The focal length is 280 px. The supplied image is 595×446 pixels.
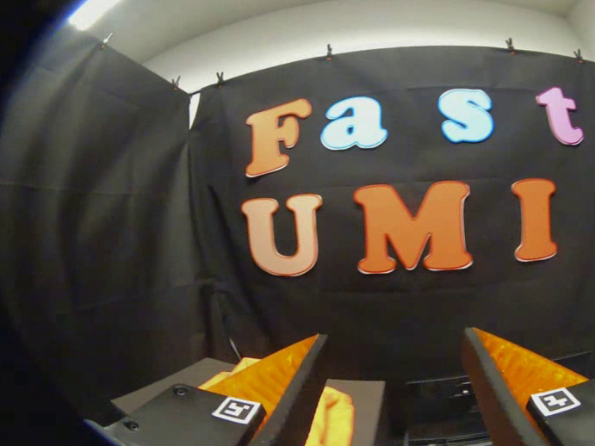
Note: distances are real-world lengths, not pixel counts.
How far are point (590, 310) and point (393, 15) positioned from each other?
1826 millimetres

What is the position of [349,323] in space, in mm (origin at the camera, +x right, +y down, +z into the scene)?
(155, 394, 885)

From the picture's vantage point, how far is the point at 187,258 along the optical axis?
3.365 feet

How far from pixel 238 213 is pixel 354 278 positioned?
1.683 ft

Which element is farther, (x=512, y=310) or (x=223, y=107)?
(x=223, y=107)

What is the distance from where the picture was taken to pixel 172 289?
0.933 meters

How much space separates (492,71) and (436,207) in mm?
692

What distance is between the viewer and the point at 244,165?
3.492ft

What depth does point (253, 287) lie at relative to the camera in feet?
3.426

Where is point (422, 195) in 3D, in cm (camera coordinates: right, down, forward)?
(39.1, -10.0, 81.1)

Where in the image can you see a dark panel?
[451,393]

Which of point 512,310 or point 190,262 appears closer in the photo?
point 512,310

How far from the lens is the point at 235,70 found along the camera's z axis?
122.1 cm

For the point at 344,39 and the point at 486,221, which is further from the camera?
the point at 344,39

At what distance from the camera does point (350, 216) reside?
2.925 feet

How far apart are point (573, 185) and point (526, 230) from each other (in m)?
0.286

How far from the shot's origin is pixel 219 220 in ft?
3.603

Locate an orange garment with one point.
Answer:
(329, 441)

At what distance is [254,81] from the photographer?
1111mm
